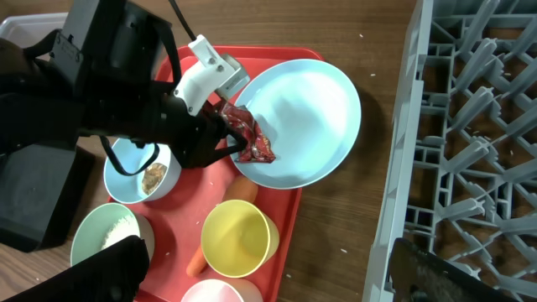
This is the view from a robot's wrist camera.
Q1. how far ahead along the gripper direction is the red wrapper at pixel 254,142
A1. Estimated 26.4 centimetres.

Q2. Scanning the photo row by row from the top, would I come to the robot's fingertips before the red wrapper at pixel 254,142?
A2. No.

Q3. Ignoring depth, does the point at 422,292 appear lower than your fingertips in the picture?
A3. Yes.

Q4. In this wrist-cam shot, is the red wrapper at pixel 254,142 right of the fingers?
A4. No

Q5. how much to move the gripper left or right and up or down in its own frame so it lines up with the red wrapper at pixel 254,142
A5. You'd move 1.7 centimetres to the left and 7.0 centimetres down.

